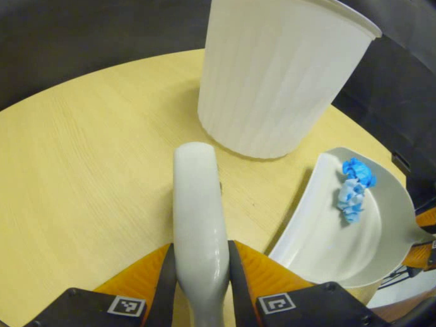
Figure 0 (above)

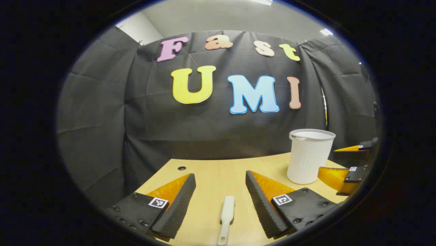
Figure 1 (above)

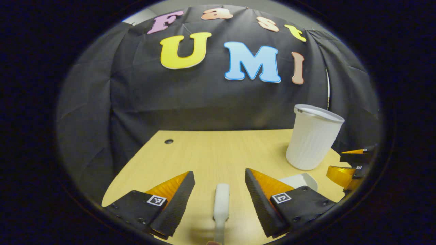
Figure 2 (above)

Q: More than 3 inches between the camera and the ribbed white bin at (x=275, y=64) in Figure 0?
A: Yes
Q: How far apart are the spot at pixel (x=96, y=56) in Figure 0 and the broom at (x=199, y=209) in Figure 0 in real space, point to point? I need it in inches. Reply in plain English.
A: Roughly 18.4 inches in a straight line.
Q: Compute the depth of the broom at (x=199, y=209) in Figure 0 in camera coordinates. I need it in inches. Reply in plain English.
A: Maybe 5.4 inches.
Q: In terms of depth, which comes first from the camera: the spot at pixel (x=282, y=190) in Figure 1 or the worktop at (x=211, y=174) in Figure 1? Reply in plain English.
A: That would be the spot at pixel (x=282, y=190) in Figure 1.
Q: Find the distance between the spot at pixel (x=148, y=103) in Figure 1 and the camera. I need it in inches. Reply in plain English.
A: That's 29.7 inches.
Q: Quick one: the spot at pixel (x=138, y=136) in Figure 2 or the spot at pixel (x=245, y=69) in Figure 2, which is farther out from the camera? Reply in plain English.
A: My answer is the spot at pixel (x=138, y=136) in Figure 2.
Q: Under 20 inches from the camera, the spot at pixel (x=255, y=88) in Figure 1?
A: No
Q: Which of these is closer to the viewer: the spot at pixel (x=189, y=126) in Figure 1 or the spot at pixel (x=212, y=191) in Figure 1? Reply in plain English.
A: The spot at pixel (x=212, y=191) in Figure 1 is nearer.
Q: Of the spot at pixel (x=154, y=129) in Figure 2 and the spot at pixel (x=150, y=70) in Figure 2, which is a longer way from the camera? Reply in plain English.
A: The spot at pixel (x=154, y=129) in Figure 2, I'd say.
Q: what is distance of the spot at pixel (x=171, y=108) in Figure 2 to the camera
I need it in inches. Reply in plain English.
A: Roughly 21.9 inches.
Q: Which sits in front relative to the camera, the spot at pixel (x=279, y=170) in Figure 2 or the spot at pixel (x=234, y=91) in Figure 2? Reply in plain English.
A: The spot at pixel (x=279, y=170) in Figure 2 is closer to the camera.
